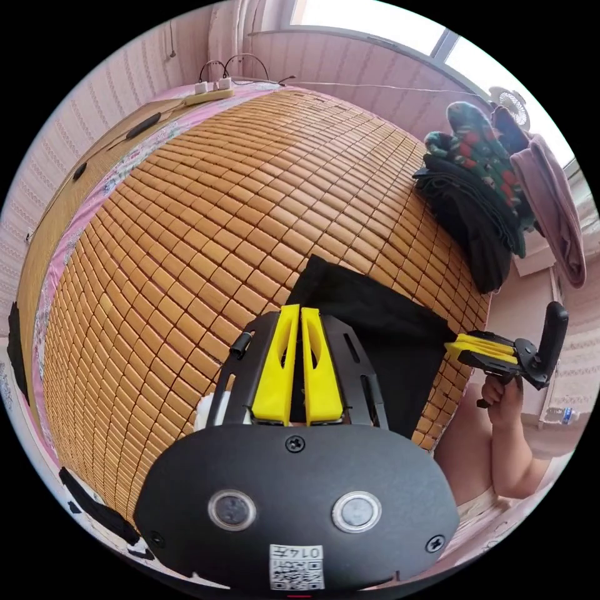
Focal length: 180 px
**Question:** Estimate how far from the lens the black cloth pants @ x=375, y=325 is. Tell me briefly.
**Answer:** The distance from the camera to the black cloth pants @ x=375, y=325 is 21.4 cm.

